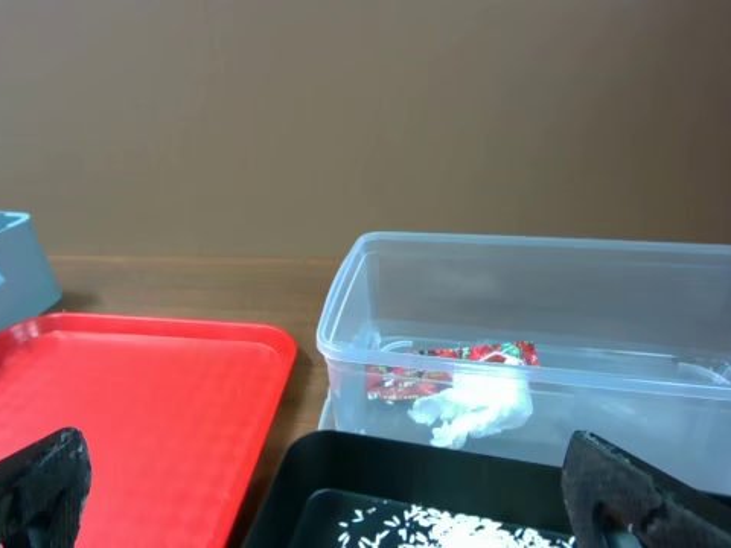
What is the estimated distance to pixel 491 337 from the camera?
451 mm

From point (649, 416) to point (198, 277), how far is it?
0.481 m

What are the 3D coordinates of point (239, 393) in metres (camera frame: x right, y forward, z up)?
(-0.101, 0.389, -0.096)

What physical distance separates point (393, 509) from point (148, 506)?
15.1 cm

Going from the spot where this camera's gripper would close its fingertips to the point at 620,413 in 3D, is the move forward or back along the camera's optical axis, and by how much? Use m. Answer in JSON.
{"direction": "forward", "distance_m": 0.162}

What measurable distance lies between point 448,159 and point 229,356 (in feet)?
1.073

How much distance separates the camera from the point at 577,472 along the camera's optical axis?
0.307ft

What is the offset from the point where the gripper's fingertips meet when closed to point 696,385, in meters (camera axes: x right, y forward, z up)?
(0.162, 0.147, -0.018)

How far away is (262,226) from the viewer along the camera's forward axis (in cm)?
62.3

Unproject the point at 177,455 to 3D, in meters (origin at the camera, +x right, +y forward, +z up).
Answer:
(-0.130, 0.330, -0.125)

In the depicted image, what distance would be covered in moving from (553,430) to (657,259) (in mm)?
193

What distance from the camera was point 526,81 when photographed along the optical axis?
531 millimetres

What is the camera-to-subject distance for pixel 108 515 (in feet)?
0.943

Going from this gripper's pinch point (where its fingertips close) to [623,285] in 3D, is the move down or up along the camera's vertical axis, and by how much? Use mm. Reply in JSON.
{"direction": "up", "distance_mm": 26}

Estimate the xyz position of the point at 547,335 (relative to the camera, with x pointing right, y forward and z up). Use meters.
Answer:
(0.155, 0.438, -0.053)

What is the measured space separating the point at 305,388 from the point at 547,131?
380mm

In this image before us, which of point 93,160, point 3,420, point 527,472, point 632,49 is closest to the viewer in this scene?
point 527,472

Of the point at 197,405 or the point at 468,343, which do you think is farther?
the point at 468,343

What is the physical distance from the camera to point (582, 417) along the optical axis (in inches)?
10.31

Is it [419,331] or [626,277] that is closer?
[626,277]

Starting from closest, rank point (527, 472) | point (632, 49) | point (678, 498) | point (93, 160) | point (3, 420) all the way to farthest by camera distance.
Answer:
point (678, 498), point (527, 472), point (3, 420), point (632, 49), point (93, 160)

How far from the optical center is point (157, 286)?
1.858 feet

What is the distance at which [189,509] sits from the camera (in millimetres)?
293

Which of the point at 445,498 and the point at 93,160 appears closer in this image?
the point at 445,498

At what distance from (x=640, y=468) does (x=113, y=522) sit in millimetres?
306

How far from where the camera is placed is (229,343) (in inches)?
17.87

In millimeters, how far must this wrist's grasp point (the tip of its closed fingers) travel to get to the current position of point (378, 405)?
197
